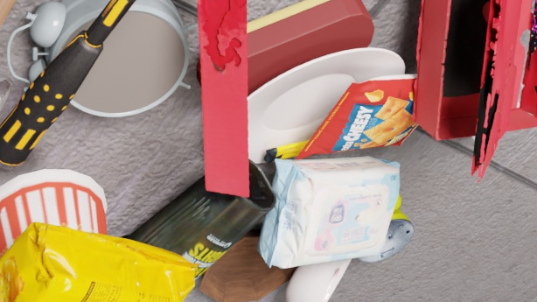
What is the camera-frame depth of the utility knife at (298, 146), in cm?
90.5
